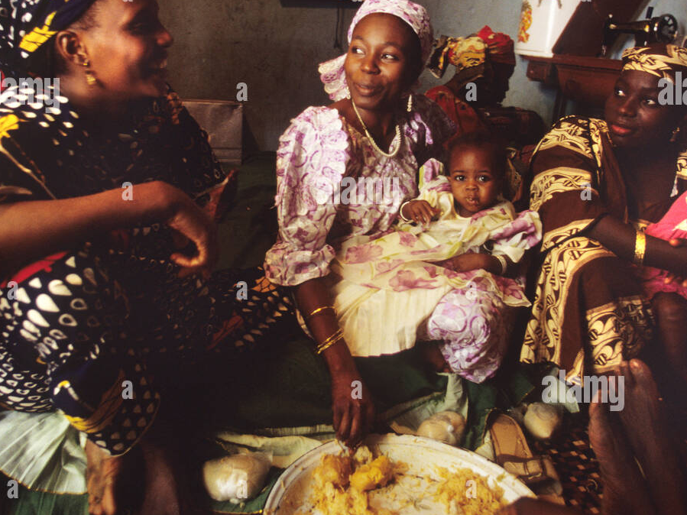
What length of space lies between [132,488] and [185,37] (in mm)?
1801

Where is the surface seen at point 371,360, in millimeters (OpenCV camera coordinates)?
(74, 262, 1315)

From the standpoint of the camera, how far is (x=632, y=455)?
103 centimetres

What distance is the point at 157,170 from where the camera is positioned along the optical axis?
3.28 ft

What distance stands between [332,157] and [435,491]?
79 cm

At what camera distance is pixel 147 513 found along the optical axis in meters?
1.01

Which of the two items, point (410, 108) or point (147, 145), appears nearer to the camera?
point (147, 145)

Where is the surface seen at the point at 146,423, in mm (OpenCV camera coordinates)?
(-379, 318, 1005)

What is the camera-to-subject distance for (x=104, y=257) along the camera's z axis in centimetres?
91

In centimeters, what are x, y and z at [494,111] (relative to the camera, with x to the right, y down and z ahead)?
(67, -65, 220)

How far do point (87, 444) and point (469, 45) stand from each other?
192cm

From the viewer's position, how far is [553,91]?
2945mm

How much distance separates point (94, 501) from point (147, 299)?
1.27 feet

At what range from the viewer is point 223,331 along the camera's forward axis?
1.29m

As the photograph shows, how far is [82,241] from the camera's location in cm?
83

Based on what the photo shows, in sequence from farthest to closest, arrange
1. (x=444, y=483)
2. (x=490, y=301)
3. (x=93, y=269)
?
(x=490, y=301) → (x=444, y=483) → (x=93, y=269)

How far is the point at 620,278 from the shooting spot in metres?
1.11

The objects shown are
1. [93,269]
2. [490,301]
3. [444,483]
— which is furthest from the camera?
[490,301]

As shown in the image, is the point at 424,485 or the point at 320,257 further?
the point at 320,257

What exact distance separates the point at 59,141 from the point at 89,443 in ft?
1.99

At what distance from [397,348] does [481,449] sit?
32 cm

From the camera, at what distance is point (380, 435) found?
1.16 meters

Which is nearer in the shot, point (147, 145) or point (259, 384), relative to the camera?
point (147, 145)
